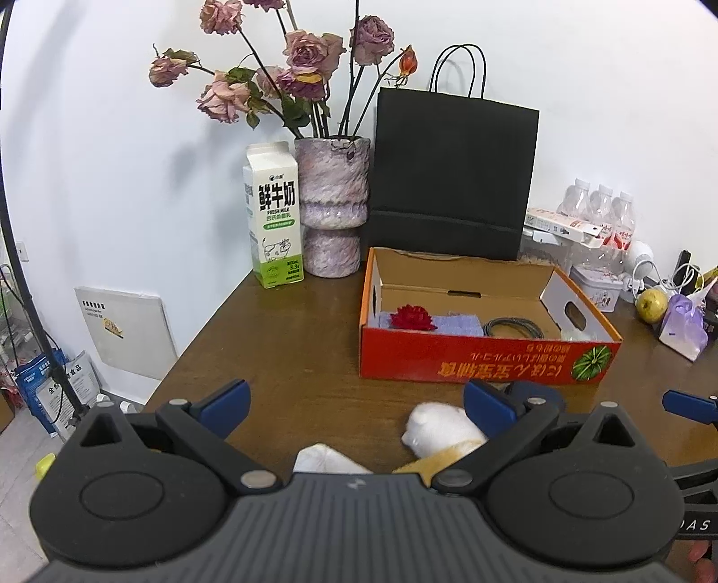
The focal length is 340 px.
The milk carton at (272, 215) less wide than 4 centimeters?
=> no
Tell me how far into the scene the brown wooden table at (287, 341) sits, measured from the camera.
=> It's 42.5 centimeters away.
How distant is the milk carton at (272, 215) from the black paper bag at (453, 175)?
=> About 28.4 centimeters.
